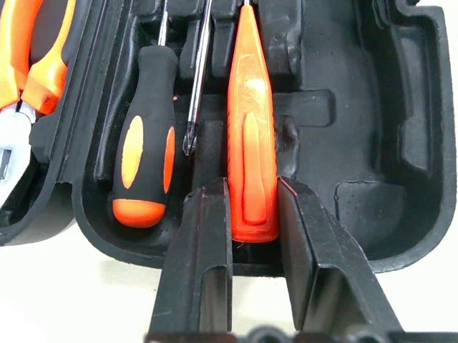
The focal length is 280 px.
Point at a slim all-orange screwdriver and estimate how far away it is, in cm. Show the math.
Position in the image: (250, 136)
Endpoints: (226, 124), (274, 123)
Size in the image = sqrt((274 - 226)^2 + (124 - 123)^2) = 48 px
Physical size ≈ 1.7 cm
Distance from the camera = focal length * physical size / size in the image = 280 * 1.7 / 48 = 9.9 cm
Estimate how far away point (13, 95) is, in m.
0.128
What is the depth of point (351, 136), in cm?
11.8
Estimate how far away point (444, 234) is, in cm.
8.6
